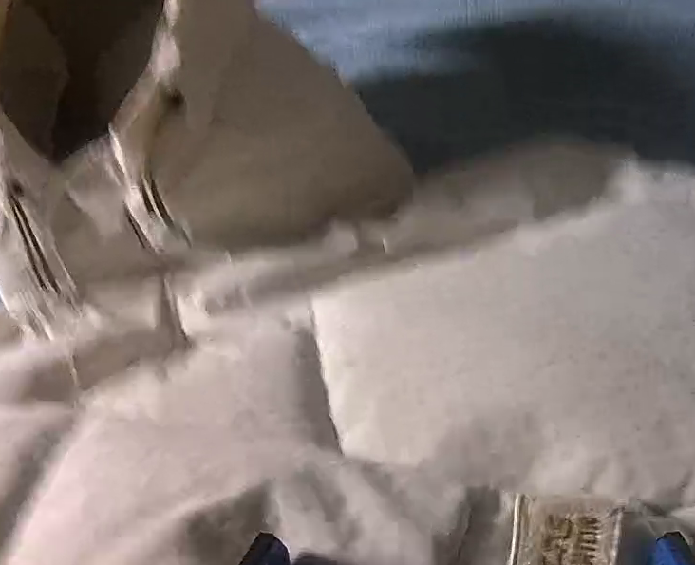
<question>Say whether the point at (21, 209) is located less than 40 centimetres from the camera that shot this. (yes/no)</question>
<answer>yes</answer>
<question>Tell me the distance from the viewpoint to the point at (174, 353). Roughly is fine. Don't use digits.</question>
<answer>twenty-six centimetres</answer>
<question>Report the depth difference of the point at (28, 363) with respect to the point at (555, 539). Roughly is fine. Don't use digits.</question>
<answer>seventeen centimetres</answer>
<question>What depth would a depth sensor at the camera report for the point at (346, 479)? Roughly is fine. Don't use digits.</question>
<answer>thirteen centimetres</answer>
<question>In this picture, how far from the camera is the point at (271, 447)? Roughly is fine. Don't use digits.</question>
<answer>fifteen centimetres</answer>
